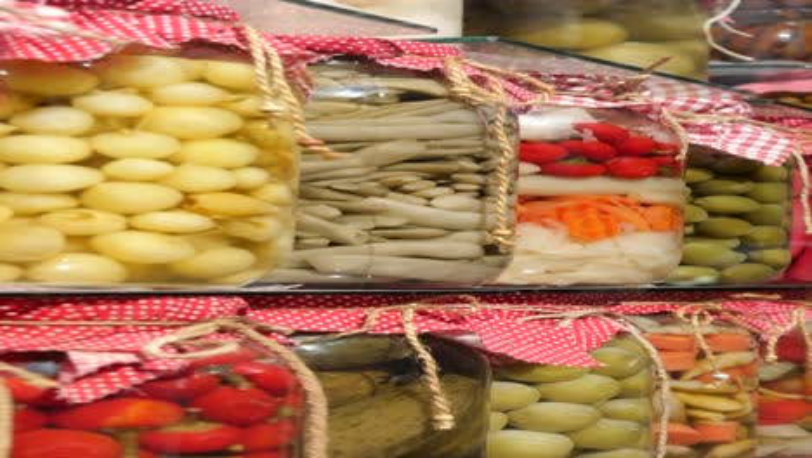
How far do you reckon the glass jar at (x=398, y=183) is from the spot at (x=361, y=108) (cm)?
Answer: 5.0 centimeters.
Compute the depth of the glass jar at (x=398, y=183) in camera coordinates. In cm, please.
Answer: 119.7 centimeters.
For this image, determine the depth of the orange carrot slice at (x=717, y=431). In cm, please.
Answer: 137.1 centimeters.
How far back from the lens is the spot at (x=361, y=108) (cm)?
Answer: 119.3 centimeters.
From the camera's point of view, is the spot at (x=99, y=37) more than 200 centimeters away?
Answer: No.
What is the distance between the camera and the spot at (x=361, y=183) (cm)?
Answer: 118.6 centimeters.
